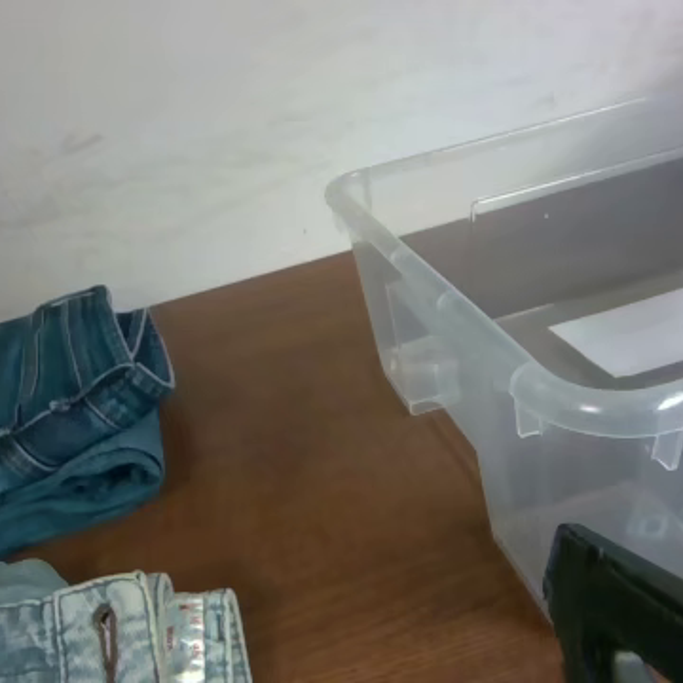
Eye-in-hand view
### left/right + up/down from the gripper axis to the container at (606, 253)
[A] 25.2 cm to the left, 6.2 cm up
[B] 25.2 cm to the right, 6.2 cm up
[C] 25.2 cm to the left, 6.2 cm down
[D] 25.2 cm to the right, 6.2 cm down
[D]

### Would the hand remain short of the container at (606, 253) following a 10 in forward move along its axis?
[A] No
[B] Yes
[B]

